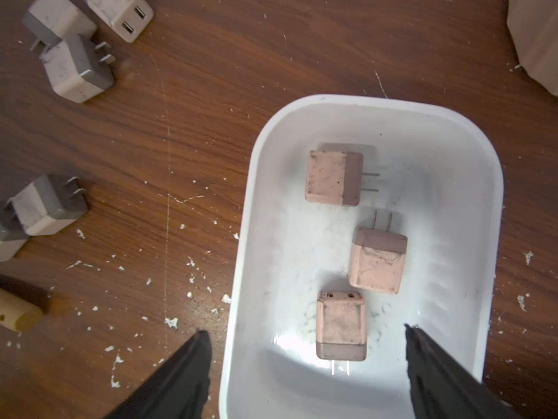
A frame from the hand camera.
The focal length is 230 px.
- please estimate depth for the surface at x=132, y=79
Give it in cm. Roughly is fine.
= 26
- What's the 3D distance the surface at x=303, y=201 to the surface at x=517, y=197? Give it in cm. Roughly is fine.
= 19
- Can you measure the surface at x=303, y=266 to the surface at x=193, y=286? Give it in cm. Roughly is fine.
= 11
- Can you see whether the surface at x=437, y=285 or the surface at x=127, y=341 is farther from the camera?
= surface at x=127, y=341
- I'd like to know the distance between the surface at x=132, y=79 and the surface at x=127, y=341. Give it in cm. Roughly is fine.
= 25
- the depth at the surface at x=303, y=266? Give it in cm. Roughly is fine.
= 22
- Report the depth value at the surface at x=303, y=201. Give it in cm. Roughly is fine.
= 22
